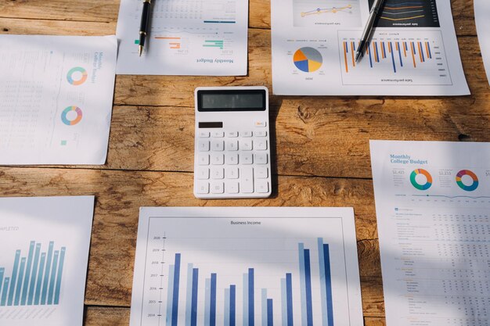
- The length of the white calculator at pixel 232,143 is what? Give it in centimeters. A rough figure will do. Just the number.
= 16
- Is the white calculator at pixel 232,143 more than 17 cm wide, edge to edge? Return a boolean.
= false
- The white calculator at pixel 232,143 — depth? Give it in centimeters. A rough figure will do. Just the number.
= 73
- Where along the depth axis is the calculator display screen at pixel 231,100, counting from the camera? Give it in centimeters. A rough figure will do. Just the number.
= 75
